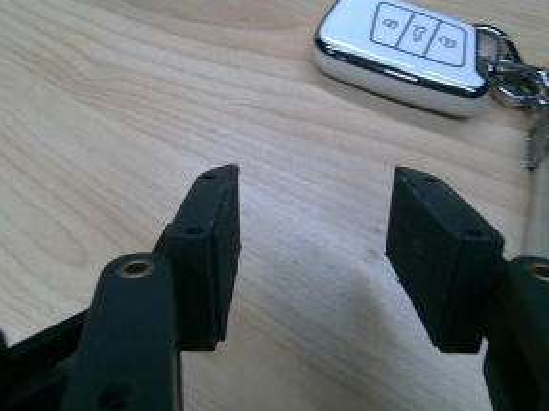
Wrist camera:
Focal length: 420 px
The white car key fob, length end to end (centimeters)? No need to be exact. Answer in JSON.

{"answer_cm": 6}

